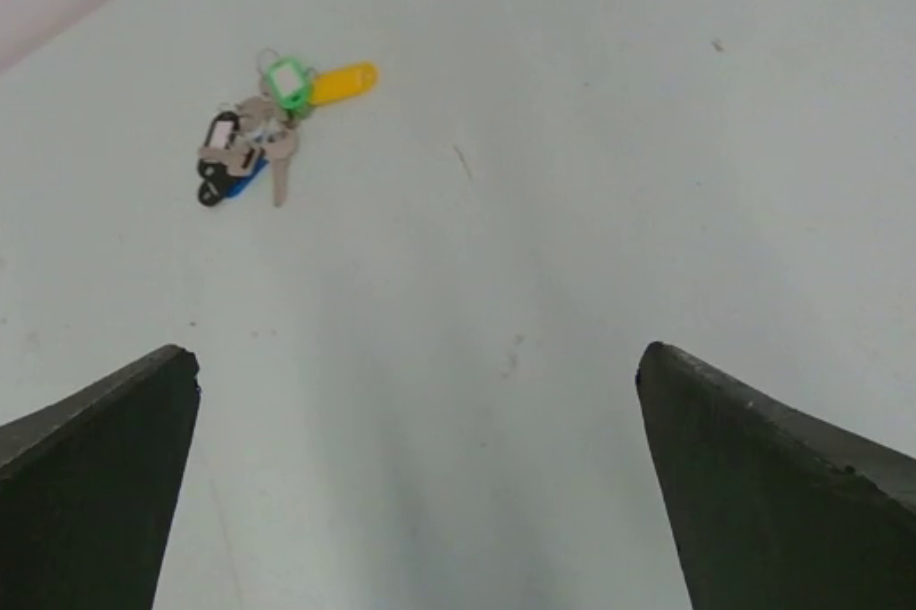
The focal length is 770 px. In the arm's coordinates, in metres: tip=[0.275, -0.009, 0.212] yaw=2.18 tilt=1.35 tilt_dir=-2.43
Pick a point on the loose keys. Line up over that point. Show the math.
Loose keys: pixel (267, 137)
Where the gripper would land: (627, 505)
Gap right in the picture: about -0.190 m
Gap up in the picture: about 0.230 m
Picture right, in the arm's axes = (cos(yaw), sin(yaw)) = (cos(2.18), sin(2.18)) = (-0.572, 0.820)
Picture up, in the arm's axes = (-sin(yaw), cos(yaw)) = (-0.820, -0.572)
Move = gap right * picture right + gap up * picture up = -0.190 * (-0.572, 0.820) + 0.230 * (-0.820, -0.572) = (-0.080, -0.287) m
New position = tip + move = (0.275, -0.009) + (-0.080, -0.287) = (0.195, -0.296) m
Distance to move = sqrt((-0.080)^2 + (-0.287)^2) = 0.298 m
Lined up before moving (within 0.02 m)? 0.298 >= 0.02, so no
